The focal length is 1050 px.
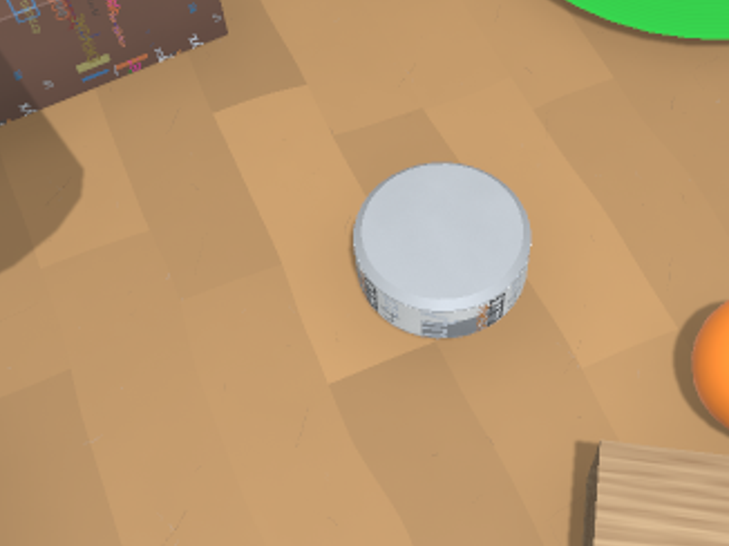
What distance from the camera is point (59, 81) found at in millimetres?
586

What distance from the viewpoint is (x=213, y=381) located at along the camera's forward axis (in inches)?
19.89

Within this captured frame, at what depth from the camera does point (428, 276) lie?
0.487 metres

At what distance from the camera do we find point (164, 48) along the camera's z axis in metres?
0.602

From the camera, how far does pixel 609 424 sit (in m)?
0.481

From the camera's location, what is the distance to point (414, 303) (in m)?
0.483

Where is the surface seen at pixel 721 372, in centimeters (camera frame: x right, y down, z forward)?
(15.2, 4.3, 43.8)

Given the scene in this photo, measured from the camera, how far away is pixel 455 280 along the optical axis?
484 mm

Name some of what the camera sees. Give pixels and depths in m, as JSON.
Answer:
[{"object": "block", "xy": [687, 524], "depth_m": 0.407}, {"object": "box", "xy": [19, 19], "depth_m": 0.542}, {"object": "can", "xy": [441, 249], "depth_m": 0.494}]

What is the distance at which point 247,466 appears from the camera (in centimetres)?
48.3
